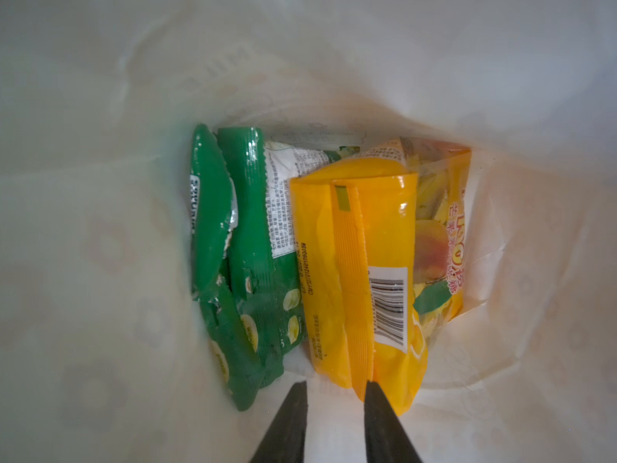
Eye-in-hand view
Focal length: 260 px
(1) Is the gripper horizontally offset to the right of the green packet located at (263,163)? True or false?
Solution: True.
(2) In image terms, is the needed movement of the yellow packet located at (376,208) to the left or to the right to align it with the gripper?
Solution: left
